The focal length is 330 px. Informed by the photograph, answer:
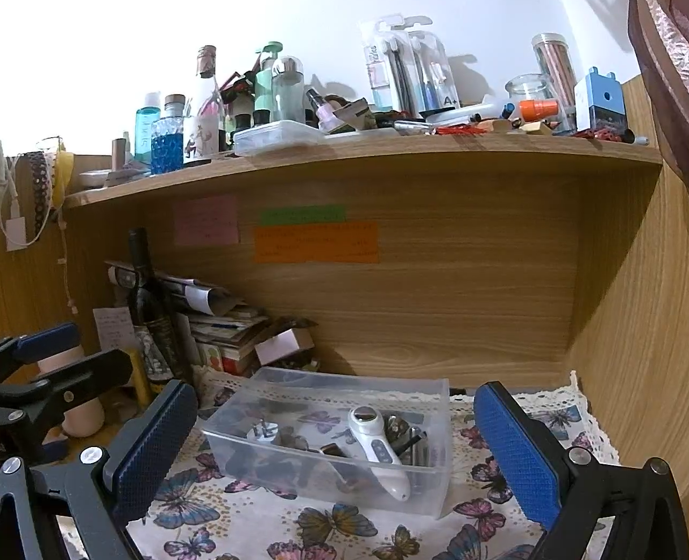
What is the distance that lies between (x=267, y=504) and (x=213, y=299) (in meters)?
0.330

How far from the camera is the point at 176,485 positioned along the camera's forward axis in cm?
29.4

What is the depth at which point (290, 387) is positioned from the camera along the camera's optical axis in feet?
1.520

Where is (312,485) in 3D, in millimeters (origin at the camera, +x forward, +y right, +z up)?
(286, -31, -205)

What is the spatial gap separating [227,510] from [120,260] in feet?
1.549

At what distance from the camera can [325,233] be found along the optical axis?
51.3cm

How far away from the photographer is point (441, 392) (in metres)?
0.378

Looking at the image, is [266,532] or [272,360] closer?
[266,532]

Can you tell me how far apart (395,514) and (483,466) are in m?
0.122

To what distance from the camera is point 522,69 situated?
389 mm

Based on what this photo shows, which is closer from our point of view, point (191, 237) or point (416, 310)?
point (416, 310)

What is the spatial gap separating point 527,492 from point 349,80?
1.793 feet

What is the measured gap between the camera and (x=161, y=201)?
1.874 feet

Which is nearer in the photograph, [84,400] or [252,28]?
[84,400]

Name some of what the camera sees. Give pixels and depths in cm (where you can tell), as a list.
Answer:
- wood wall (676, 367)
- butterfly cloth (321, 555): 22.2 cm
- clear plastic box (418, 491)
- white plug (259, 430): 36.8 cm

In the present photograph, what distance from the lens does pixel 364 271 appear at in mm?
512

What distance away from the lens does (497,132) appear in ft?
0.759

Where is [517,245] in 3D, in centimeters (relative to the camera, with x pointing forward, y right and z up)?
(44.3, 25.5, 5.3)
